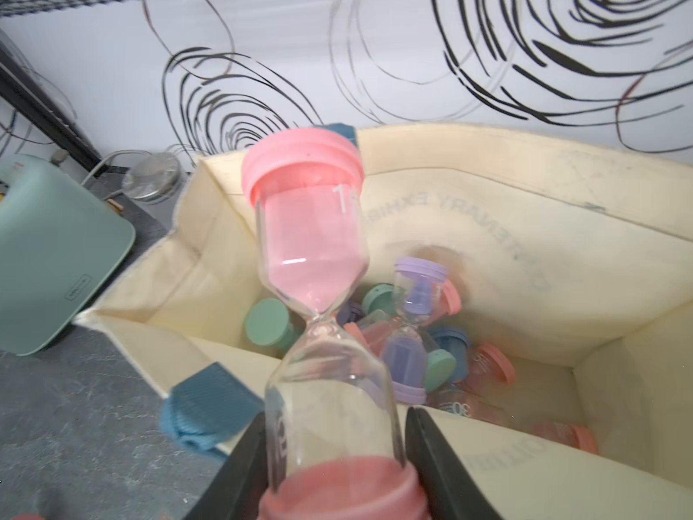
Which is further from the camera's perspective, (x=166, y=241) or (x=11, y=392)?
(x=11, y=392)

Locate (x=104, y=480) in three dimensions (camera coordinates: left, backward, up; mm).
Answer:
(278, -327, -236)

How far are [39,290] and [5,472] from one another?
209 mm

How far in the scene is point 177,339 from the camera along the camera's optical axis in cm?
17.1

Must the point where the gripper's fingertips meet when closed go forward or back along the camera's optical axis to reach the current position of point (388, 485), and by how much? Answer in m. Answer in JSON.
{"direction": "back", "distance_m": 0.024}

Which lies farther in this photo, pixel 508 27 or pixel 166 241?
pixel 508 27

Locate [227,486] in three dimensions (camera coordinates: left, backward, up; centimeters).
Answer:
(2.6, -6.4, -4.7)

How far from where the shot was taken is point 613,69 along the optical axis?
290 millimetres

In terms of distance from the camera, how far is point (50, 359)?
0.417m

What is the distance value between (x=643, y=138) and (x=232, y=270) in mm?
456

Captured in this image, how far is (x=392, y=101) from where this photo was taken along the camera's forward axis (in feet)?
1.246

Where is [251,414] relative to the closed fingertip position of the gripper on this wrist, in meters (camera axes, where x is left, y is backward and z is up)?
(0.049, -0.058, -0.026)

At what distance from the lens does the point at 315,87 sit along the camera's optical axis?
0.394 m

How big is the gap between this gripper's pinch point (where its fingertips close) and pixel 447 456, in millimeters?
35

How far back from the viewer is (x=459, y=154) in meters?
0.186

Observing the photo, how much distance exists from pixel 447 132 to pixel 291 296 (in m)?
0.146

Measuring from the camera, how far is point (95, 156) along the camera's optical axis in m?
0.656

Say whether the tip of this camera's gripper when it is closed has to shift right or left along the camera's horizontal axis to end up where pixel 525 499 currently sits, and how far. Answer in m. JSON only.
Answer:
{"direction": "right", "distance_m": 0.086}

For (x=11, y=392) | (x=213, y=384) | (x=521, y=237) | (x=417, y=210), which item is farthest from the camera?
(x=11, y=392)

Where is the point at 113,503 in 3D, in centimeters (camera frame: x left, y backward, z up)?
(25.7, -31.5, -25.1)

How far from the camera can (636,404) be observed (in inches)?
8.53

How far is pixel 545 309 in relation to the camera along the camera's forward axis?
0.223 metres

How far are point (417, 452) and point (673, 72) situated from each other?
40.9 centimetres

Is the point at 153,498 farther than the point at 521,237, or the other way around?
the point at 153,498

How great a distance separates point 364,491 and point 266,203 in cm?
7.9

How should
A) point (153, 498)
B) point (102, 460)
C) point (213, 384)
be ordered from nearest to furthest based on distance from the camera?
1. point (213, 384)
2. point (153, 498)
3. point (102, 460)

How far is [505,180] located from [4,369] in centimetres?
68.6
